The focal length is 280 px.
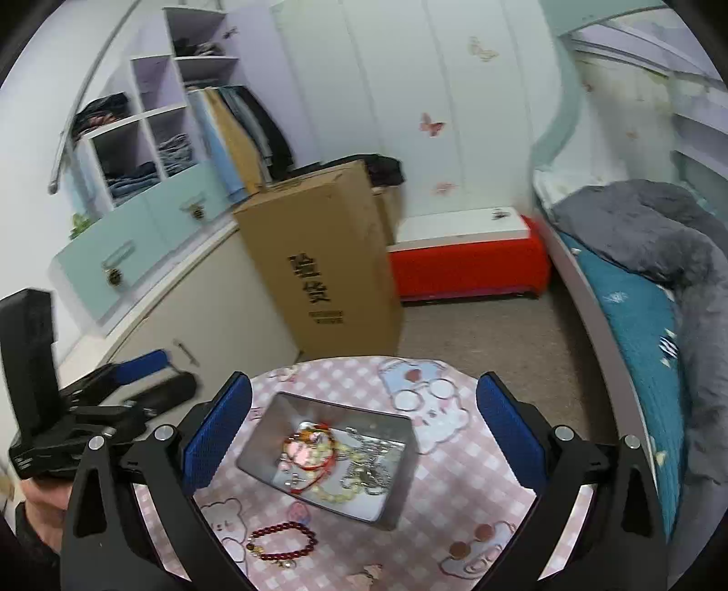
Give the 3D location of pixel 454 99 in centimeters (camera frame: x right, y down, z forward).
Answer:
(43.6, -94.2, 105.3)

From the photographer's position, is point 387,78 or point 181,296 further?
point 387,78

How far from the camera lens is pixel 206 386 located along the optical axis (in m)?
0.787

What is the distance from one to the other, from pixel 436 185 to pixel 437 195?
0.185ft

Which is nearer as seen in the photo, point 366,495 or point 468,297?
point 366,495

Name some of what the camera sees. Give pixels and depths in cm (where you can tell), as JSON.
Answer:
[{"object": "dark red bead bracelet", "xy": [285, 541]}, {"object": "round pink checked table", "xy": [460, 473], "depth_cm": 20.9}, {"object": "silver chain necklace", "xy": [369, 462]}, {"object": "pink charm", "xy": [298, 450], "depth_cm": 26.5}, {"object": "silver metal tin", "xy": [266, 430], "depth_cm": 24.6}]

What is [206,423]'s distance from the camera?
0.234 ft

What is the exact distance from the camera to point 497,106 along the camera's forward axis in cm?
101.0

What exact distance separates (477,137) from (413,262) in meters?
0.720

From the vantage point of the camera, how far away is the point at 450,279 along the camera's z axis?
1286 mm

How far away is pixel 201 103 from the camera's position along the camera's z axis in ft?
2.602

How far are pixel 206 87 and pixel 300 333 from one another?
3.947 feet

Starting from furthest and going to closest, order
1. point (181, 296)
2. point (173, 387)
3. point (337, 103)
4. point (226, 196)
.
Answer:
point (337, 103)
point (226, 196)
point (181, 296)
point (173, 387)

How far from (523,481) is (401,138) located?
1467mm

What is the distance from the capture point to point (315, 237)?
2.958ft

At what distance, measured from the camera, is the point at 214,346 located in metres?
0.843

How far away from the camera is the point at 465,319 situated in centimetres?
130.5

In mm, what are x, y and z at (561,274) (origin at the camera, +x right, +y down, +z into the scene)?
(837, -92, 970)
